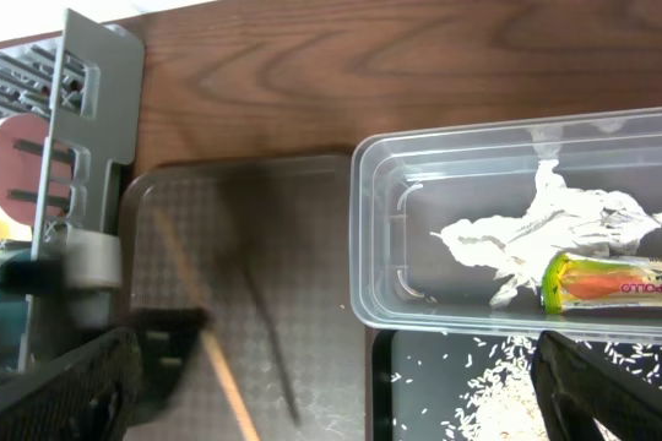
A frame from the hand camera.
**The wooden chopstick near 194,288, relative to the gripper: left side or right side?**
Left, I think.

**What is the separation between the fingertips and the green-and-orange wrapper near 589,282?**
It measures 10.6 in.

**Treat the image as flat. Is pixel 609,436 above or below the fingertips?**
Pixel 609,436 appears below the fingertips in the image.

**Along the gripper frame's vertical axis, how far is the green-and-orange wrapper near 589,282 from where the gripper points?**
It's 3.5 in down in the gripper's frame.

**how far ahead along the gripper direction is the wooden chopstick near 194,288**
Roughly 11.1 in ahead of the tips.

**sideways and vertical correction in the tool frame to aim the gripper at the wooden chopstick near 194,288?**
Move the gripper 5.8 in left and 6.8 in down.

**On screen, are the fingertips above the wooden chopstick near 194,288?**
No.

